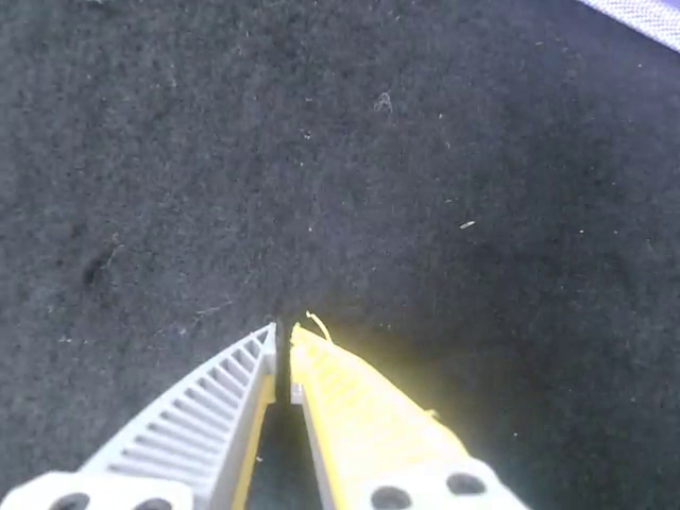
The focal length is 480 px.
Estimate the camera's range to the surface at x=627, y=73.
[A] 5.6 in [B] 9.3 in

[A]

Checking: how far is the surface at x=376, y=61 from the surface at x=627, y=73?
[A] 2.9 in [B] 5.0 in

[A]

I'm checking: the surface at x=377, y=157 further than 2 in from the camera?
[A] Yes [B] No

[A]

Is the surface at x=104, y=198 more distant from the camera than 2.9 in?
[A] Yes [B] No

[A]

